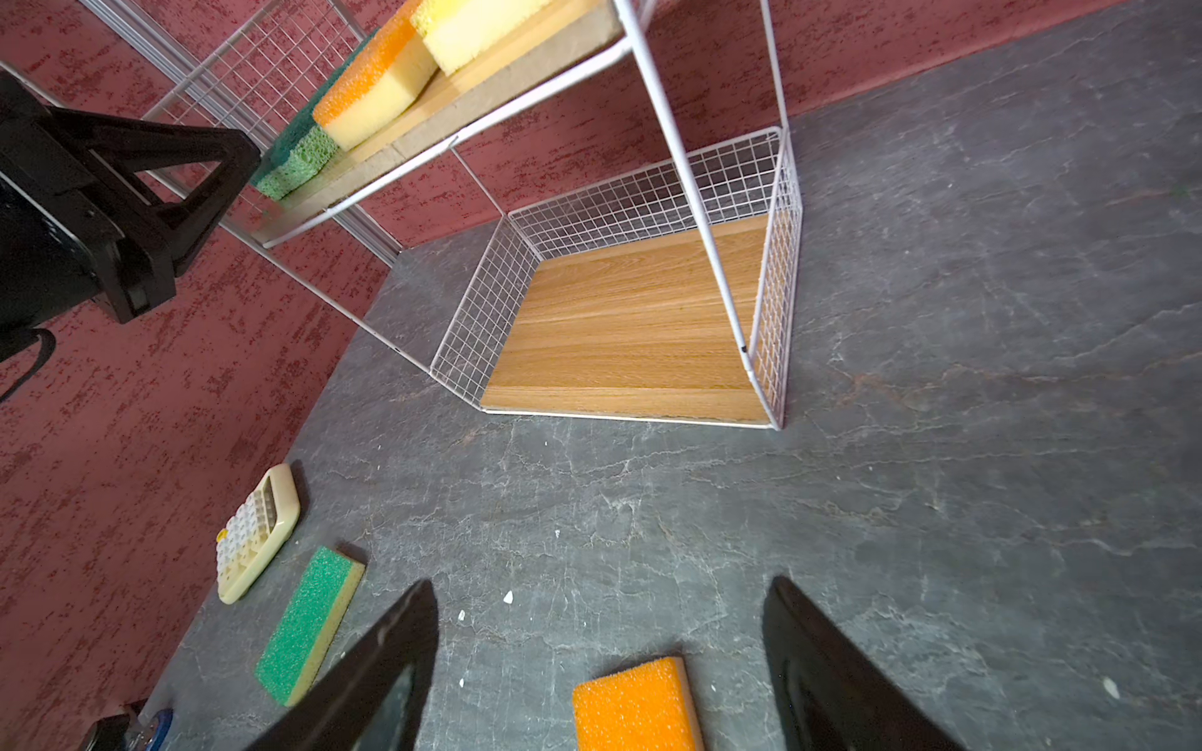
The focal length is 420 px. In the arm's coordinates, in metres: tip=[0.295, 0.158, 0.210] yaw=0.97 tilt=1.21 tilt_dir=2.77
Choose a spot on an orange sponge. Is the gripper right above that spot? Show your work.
Orange sponge: at (636, 710)
Going straight down, the gripper lands at: (776, 674)
Offset right in the picture ≈ -0.074 m
Offset up in the picture ≈ -0.013 m
Picture right, in the arm's axes = (cos(yaw), sin(yaw)) = (cos(0.97), sin(0.97)) = (0.565, 0.825)
Picture up, in the arm's axes = (-sin(yaw), cos(yaw)) = (-0.825, 0.565)
Move = offset right × picture right + offset up × picture up = -0.074 × (0.565, 0.825) + (-0.013) × (-0.825, 0.565) = (-0.031, -0.068) m
Goal = tip + move = (0.295, 0.158) + (-0.031, -0.068) = (0.264, 0.090) m
Distance to move = √((-0.031)² + (-0.068)²) = 0.075 m
Lined up (within 0.02 m)? 0.075 ≥ 0.02, so no
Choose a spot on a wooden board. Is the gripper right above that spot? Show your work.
Wooden board: at (620, 342)
Going straight down, the gripper lands at: (776, 674)
Offset right in the picture ≈ -0.070 m
Offset up in the picture ≈ 0.238 m
Picture right, in the arm's axes = (cos(yaw), sin(yaw)) = (cos(0.97), sin(0.97)) = (0.565, 0.825)
Picture up, in the arm's axes = (-sin(yaw), cos(yaw)) = (-0.825, 0.565)
Move = offset right × picture right + offset up × picture up = -0.070 × (0.565, 0.825) + 0.238 × (-0.825, 0.565) = (-0.236, 0.077) m
Goal = tip + move = (0.295, 0.158) + (-0.236, 0.077) = (0.059, 0.235) m
Distance to move = √((-0.236)² + 0.077²) = 0.248 m
Lined up (within 0.02 m)? 0.248 ≥ 0.02, so no
